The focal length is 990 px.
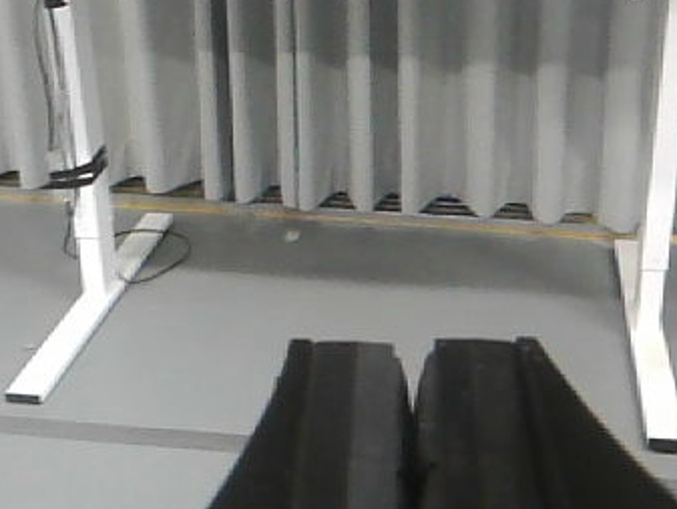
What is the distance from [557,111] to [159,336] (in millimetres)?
938

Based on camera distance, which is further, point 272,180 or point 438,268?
point 272,180

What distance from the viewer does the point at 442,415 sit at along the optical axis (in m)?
0.10

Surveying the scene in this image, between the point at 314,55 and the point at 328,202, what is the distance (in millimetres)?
364

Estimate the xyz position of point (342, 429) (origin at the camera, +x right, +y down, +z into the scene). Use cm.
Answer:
(0.0, 1.7, 9.9)

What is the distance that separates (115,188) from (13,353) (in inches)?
26.15

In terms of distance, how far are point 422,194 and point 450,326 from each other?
1.457 feet

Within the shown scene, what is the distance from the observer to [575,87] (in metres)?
2.07

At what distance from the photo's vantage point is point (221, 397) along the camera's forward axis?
1.71m

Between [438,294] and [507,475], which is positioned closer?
[507,475]

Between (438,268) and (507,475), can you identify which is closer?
(507,475)

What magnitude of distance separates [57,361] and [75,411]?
0.479ft

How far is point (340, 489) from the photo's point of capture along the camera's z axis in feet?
0.30

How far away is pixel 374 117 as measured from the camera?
218.5 centimetres

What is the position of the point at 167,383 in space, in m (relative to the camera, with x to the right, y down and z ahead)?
(-0.288, 0.215, 1.757)

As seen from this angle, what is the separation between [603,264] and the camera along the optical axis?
208.6 cm

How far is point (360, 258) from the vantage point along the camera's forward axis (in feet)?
7.00

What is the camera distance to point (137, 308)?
1.97 meters

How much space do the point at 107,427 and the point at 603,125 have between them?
1.16 m

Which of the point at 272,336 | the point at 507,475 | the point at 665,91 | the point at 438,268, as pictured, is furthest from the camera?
the point at 438,268

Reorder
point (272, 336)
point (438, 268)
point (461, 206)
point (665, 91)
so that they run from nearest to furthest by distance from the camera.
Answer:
1. point (665, 91)
2. point (272, 336)
3. point (438, 268)
4. point (461, 206)

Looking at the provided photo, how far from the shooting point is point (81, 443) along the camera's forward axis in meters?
1.61

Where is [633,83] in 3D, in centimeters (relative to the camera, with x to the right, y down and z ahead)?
(61.8, -35.6, 202.4)
